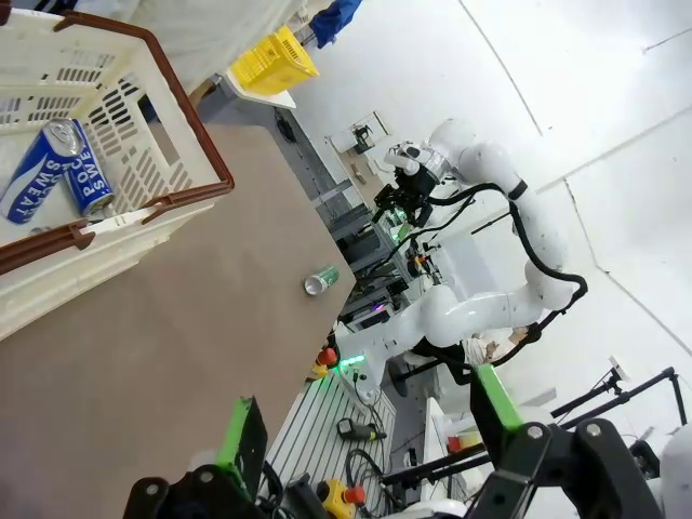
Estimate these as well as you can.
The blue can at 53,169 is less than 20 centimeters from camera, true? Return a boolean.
false
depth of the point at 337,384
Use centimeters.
about 110.8 centimeters
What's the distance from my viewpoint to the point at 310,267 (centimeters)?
about 103.3 centimeters
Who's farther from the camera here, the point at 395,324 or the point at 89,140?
the point at 395,324
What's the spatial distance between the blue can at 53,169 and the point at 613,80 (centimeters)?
about 485.4 centimeters
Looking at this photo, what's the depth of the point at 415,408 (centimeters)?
about 363.0 centimeters
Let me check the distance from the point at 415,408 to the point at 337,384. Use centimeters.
about 281.7 centimeters
